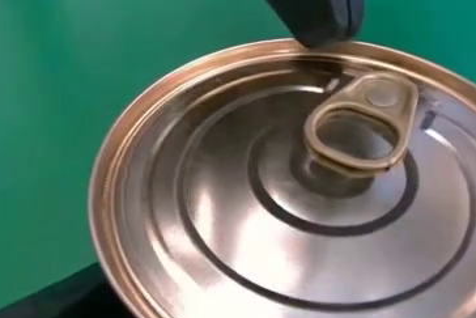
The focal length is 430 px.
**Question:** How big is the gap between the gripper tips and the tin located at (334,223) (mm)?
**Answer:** Around 34 mm

